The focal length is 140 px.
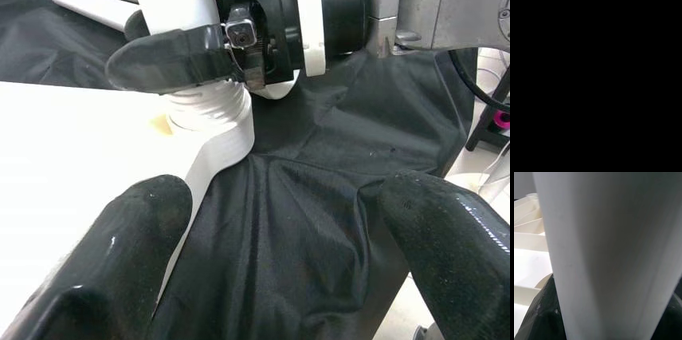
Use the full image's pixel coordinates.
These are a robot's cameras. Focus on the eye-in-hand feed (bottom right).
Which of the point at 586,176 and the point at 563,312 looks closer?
the point at 586,176

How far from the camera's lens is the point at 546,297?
0.198ft

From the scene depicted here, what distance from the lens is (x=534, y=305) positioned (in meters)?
0.06

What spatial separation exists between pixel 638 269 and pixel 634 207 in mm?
23

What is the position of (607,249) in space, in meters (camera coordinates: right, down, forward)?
(0.003, -0.002, 0.052)

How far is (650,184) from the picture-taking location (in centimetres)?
4.4

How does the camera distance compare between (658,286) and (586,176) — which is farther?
(658,286)

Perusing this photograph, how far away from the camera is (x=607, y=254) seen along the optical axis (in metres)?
0.05

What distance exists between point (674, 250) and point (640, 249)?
15 millimetres

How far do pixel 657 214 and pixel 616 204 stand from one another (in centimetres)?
1.5

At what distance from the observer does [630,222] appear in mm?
48

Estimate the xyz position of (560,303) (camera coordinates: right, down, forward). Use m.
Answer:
(-0.017, 0.021, 0.062)

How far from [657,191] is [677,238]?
0.02 metres

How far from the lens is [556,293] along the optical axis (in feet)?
0.20

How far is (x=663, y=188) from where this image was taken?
0.147 feet

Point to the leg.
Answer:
(615, 249)

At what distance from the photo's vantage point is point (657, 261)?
5.6 cm
